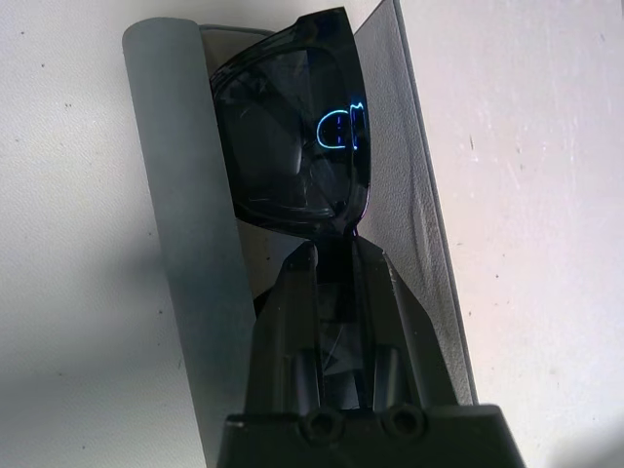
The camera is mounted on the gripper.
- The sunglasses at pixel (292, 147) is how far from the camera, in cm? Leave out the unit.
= 12.4
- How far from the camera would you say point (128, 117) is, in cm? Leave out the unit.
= 13.5
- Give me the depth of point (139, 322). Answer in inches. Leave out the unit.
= 5.3
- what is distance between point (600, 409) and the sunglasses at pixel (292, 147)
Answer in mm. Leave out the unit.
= 303
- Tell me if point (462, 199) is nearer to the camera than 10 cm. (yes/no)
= no
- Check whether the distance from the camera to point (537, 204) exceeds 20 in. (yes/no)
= no
